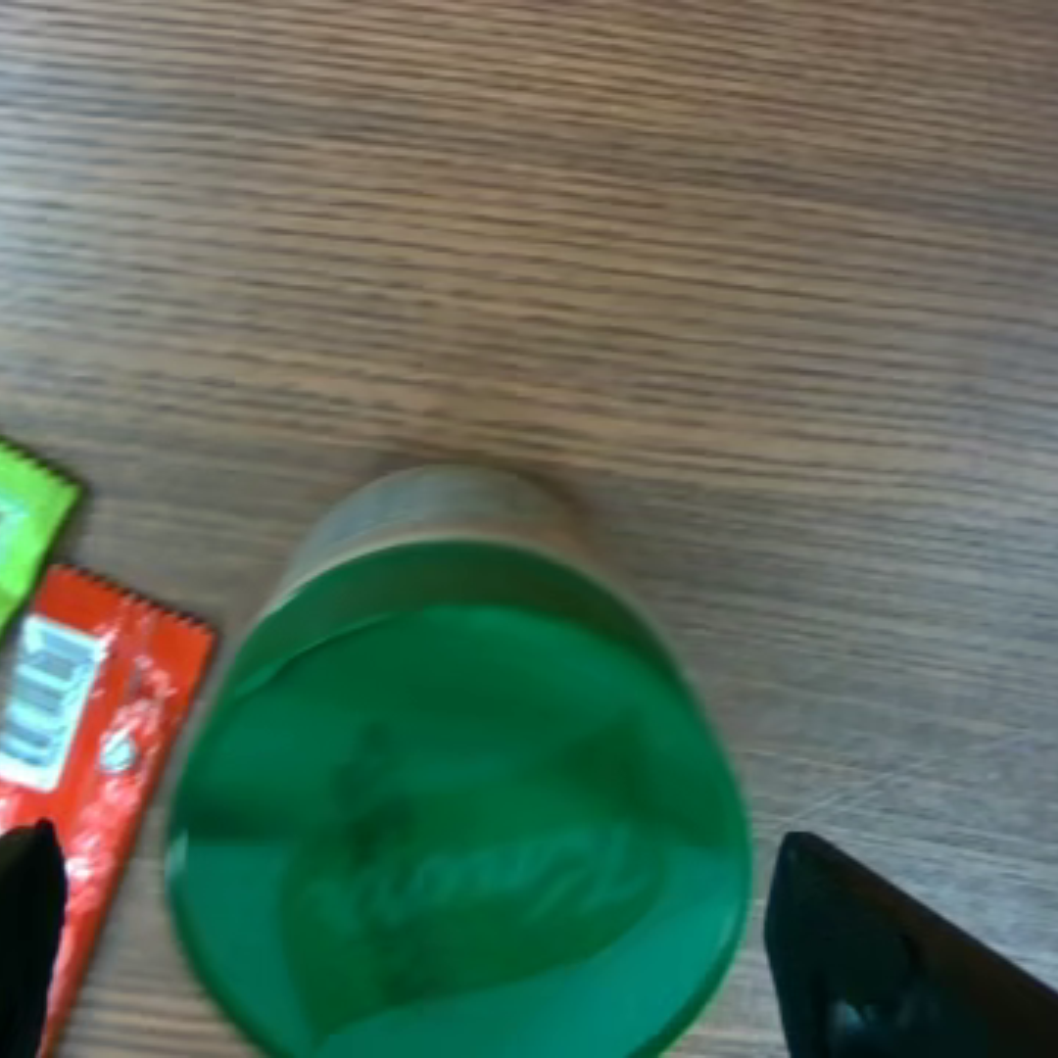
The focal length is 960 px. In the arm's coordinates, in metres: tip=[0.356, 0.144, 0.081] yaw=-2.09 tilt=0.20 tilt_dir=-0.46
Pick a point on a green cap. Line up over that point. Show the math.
Green cap: at (459, 833)
Spot straight below the gripper: (413, 833)
Error right in the picture ≈ 0.005 m
Error up in the picture ≈ 0.001 m
Picture right, in the arm's axes = (cos(yaw), sin(yaw)) = (cos(-2.09), sin(-2.09)) = (-0.496, -0.868)
Picture up, in the arm's axes = (-sin(yaw), cos(yaw)) = (0.868, -0.496)
Move = error right × picture right + error up × picture up = 0.005 × (-0.496, -0.868) + 0.001 × (0.868, -0.496) = (-0.002, -0.005) m
New position = tip + move = (0.356, 0.144) + (-0.002, -0.005) = (0.354, 0.139) m
Length of the move = √((-0.002)² + (-0.005)²) = 0.005 m
Already lined up (within 0.02 m)? 0.005 < 0.02, so yes
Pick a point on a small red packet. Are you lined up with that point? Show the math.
Small red packet: at (113, 650)
Spot straight below the gripper: (413, 833)
Error right in the picture ≈ -0.059 m
Error up in the picture ≈ -0.010 m (measured in the arm's xy plane; from this camera angle, the point appears above the landing spot)
Picture right, in the arm's axes = (cos(yaw), sin(yaw)) = (cos(-2.09), sin(-2.09)) = (-0.496, -0.868)
Picture up, in the arm's axes = (-sin(yaw), cos(yaw)) = (0.868, -0.496)
Move = error right × picture right + error up × picture up = -0.059 × (-0.496, -0.868) + (-0.010) × (0.868, -0.496) = (0.021, 0.056) m
New position = tip + move = (0.356, 0.144) + (0.021, 0.056) = (0.377, 0.200) m
Length of the move = √(0.021² + 0.056²) = 0.060 m
Lined up (within 0.02 m)? 0.060 ≥ 0.02, so no
